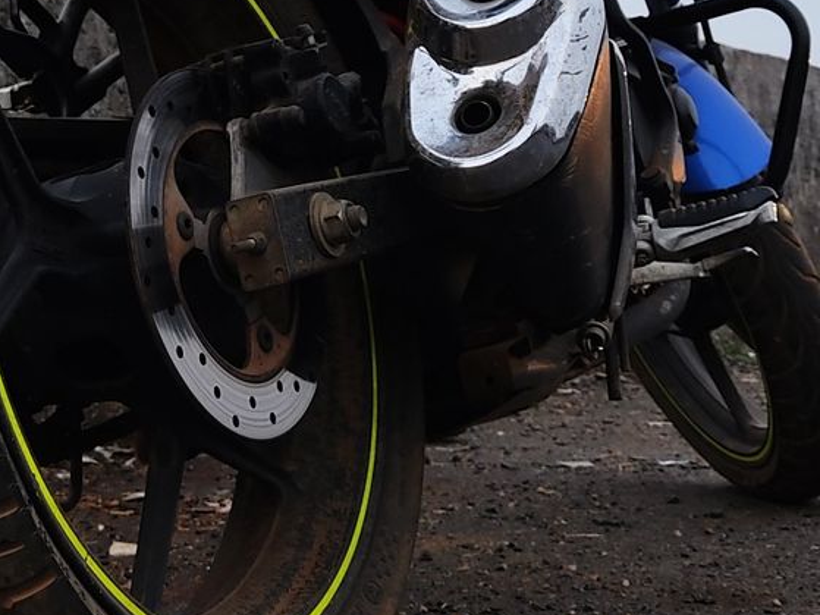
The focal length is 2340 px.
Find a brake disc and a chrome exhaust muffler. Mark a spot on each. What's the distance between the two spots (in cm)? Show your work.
Brake disc: at (194, 281), depth: about 140.2 cm
Chrome exhaust muffler: at (518, 110), depth: about 138.1 cm
Gap across the image: about 21.8 cm
Depth gap = 140.2 - 138.1 = 2.1 cm
Distance = sqrt(gap across the image^2 + depth gap^2) = sqrt(21.8^2 + 2.1^2) = 21.9 cm
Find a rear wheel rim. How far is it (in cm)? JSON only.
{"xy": [144, 401], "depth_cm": 134.0}
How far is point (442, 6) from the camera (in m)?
1.421
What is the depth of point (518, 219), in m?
1.414
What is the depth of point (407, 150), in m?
1.400
